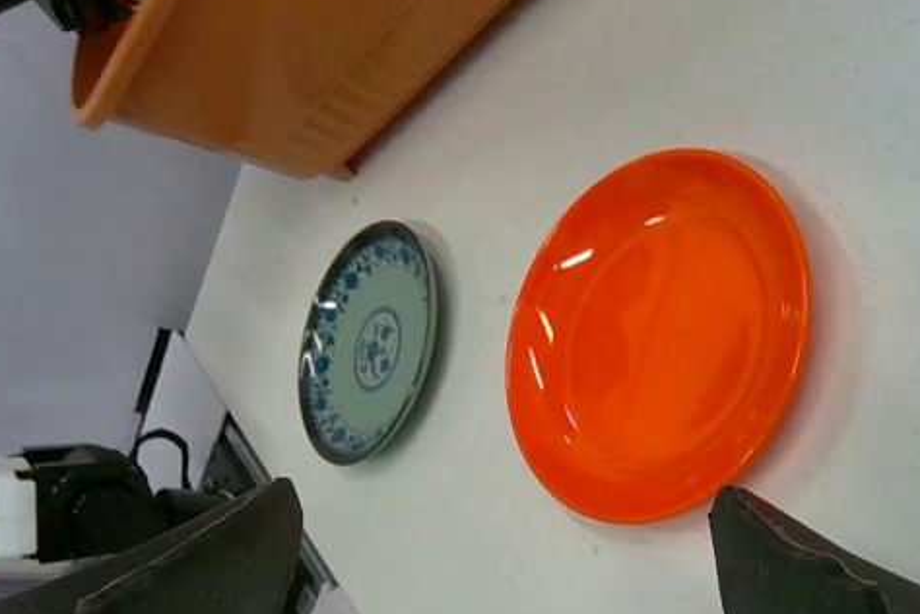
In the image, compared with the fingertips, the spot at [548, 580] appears lower.
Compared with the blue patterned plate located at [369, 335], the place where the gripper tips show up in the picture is lower.
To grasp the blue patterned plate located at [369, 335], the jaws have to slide left.
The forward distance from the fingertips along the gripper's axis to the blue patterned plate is 264 millimeters.
